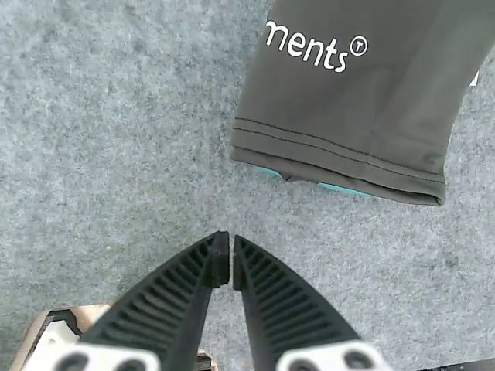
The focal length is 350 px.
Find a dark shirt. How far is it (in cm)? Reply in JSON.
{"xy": [363, 108], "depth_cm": 22.8}
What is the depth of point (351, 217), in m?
0.281
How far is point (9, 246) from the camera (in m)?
0.237
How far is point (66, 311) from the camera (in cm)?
25.2
